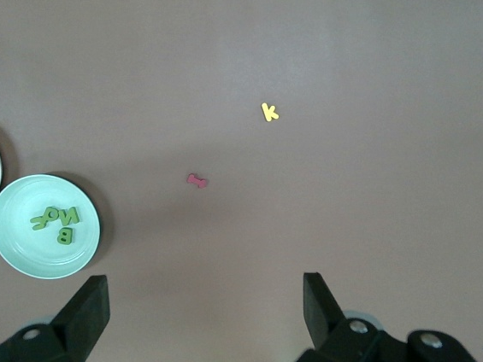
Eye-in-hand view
Prompt: Ignore everything else; how wide is the mint green plate? Use a full sentence.
Response: The estimated width of the mint green plate is 7.8in.

